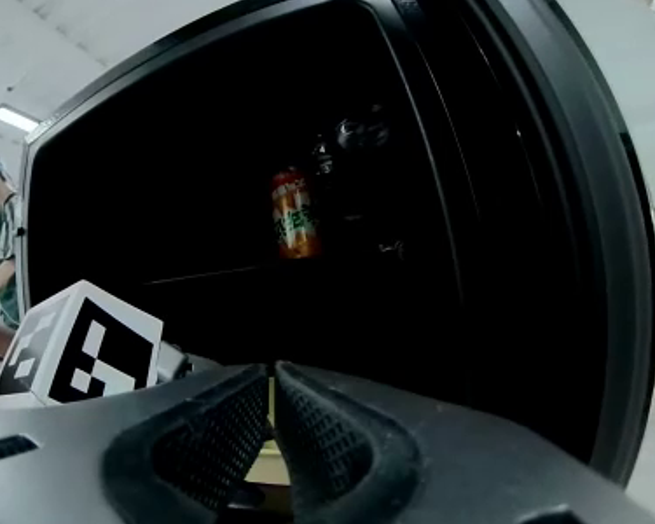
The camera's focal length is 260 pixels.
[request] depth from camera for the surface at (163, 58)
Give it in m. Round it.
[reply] Roughly 0.13m.
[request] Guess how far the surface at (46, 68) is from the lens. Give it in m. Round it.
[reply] The depth is 1.18m.
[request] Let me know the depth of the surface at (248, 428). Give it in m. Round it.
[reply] The surface at (248, 428) sits about 0.09m away.
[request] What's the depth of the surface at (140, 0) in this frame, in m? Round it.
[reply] The camera is 1.11m from the surface at (140, 0).
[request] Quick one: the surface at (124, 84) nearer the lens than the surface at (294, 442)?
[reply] nope
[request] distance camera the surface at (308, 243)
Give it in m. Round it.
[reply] It's 0.30m away.
